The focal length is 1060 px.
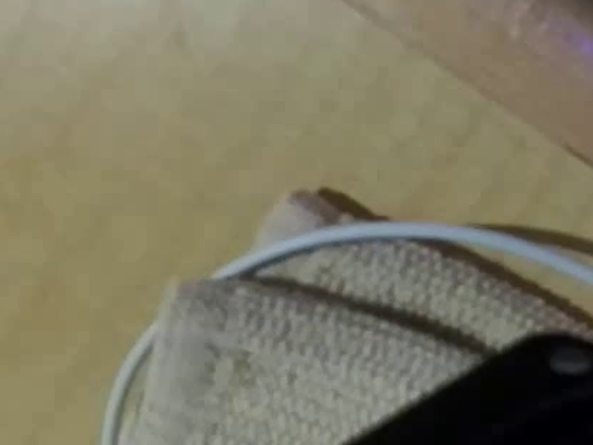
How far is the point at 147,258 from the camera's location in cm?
22.5

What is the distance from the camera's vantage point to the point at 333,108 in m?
0.203

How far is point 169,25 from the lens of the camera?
21.2 cm

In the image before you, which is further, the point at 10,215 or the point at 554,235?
the point at 10,215

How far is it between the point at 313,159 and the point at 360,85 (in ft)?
0.057

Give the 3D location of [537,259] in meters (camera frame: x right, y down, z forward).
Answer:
(0.044, 0.007, 0.192)

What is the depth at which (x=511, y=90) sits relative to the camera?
0.190 meters

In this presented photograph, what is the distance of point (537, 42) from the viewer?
186 mm

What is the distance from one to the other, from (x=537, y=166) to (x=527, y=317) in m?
0.028

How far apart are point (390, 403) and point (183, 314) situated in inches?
1.70

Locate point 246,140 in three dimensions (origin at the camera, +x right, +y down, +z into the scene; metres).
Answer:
(-0.009, -0.016, 0.211)

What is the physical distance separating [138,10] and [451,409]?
128mm

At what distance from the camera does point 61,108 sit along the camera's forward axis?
8.85 inches

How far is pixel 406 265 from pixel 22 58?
8.8 centimetres

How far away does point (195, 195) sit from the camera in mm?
218

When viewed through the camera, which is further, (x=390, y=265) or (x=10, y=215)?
(x=10, y=215)

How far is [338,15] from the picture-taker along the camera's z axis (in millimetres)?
199

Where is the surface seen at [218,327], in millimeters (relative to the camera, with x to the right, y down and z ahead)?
(-14, 19, 206)

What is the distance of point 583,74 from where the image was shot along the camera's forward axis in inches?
7.26

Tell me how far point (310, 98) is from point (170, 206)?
0.037 metres
